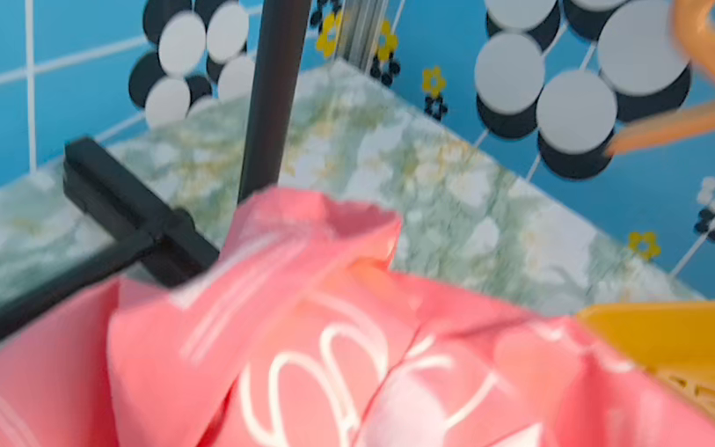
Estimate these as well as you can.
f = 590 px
is pixel 443,99 more distant from the lens than pixel 252,256
(Y/N)
=> Y
Is pixel 658,328 at a shallower depth than pixel 164,318? (Y/N)
=> N
distance from camera to pixel 225,40?
=> Approximately 63.0 centimeters
How far is it from pixel 658,328 over to pixel 130,315?
=> Approximately 42.3 centimeters
In this picture, how far from the camera is pixel 421,105?
=> Approximately 77.4 centimeters
What's the straight distance from pixel 421,105 over to pixel 225,40?
=> Approximately 26.1 centimeters
What's the distance to pixel 130,315 from the camera position?
=> Approximately 12.9 centimeters
Can you estimate how far pixel 164,318 is from pixel 443,99?
=> Approximately 65.6 centimeters
